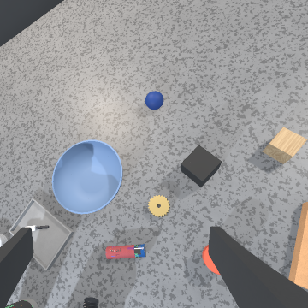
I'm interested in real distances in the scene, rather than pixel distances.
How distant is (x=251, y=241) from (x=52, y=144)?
45.1cm

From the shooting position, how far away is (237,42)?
522 millimetres

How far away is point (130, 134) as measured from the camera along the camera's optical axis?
47.5 centimetres

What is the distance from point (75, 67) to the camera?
0.573 metres

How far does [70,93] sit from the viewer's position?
1.775ft

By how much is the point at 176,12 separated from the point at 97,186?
49.8cm

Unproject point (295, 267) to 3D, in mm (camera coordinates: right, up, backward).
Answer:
(196, -162, -346)

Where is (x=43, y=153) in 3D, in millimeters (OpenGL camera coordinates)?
(-274, 1, -487)

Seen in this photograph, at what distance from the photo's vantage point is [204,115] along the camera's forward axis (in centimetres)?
46.8

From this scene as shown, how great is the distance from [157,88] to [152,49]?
12.4 cm

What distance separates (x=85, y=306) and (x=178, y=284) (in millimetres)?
157

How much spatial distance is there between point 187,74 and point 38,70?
429 millimetres

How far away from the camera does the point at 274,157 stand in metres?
0.416

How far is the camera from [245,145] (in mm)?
435

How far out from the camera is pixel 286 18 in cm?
52.6

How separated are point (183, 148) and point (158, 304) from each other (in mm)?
277

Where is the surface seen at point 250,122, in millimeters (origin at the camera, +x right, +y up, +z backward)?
(178, 60, -450)

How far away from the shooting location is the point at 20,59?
0.622 metres

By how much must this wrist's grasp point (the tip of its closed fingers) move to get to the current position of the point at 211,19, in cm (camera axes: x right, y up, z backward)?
(15.2, 38.0, -43.8)
